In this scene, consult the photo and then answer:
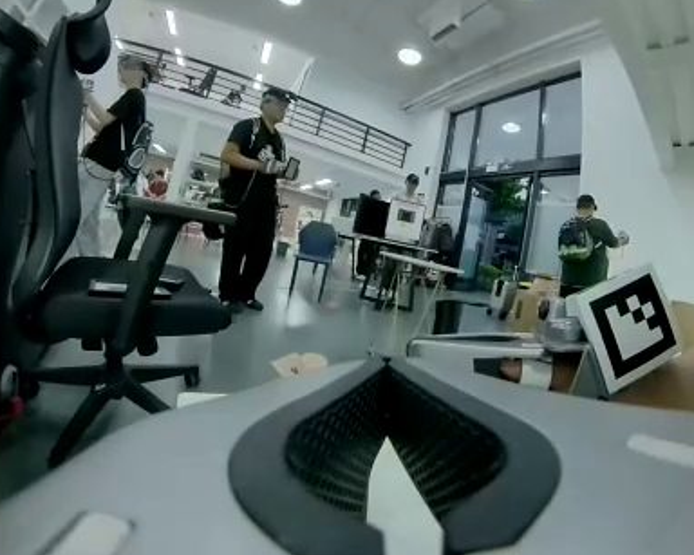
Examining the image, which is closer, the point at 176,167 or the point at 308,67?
the point at 176,167

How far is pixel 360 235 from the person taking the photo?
113.96 inches

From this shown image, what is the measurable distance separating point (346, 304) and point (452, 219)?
149.92 inches

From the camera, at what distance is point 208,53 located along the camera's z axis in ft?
13.893

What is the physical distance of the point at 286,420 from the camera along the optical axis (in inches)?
2.80

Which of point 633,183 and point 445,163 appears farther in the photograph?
point 445,163

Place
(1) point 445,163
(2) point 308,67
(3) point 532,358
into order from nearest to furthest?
1. (3) point 532,358
2. (2) point 308,67
3. (1) point 445,163

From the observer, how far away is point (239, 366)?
1287 mm

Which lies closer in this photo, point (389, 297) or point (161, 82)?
point (389, 297)

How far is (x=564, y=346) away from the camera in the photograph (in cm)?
14.2

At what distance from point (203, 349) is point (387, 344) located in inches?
47.51

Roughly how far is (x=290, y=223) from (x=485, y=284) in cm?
399.4

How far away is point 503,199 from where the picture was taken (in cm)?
449.8

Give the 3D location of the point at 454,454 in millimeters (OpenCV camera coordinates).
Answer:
(30, 54, 73)

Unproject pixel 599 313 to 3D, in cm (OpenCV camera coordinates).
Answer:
(14.7, 2.8, 12.5)

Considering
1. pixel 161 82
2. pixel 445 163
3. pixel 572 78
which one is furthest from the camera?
pixel 445 163

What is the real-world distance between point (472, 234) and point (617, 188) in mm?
2884

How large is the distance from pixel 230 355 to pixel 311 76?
594.2 cm

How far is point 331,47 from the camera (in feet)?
15.047

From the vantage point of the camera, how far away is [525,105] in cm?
385.4

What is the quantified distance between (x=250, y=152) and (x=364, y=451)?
6.609ft

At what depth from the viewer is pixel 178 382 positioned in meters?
1.000

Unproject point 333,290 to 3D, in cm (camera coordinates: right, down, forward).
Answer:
(-16.3, 15.3, 329.4)
